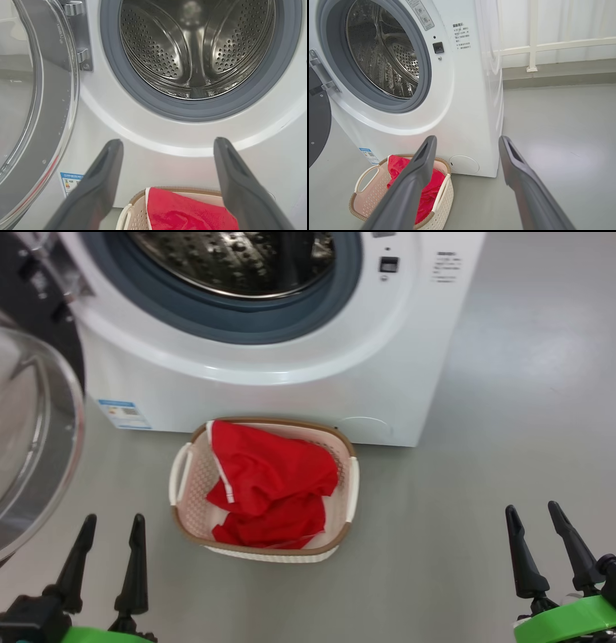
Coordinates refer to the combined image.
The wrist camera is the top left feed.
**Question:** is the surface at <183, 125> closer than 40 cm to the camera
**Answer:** No.

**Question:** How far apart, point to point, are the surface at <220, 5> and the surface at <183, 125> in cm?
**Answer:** 43.5 cm.

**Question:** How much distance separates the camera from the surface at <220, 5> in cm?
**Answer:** 70.5 cm.

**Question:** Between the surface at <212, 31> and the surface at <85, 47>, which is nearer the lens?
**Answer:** The surface at <85, 47>.

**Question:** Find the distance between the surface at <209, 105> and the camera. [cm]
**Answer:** 46.9 cm.

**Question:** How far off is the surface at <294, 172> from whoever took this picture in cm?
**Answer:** 46.7 cm.

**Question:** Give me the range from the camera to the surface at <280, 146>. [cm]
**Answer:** 45.9 cm.

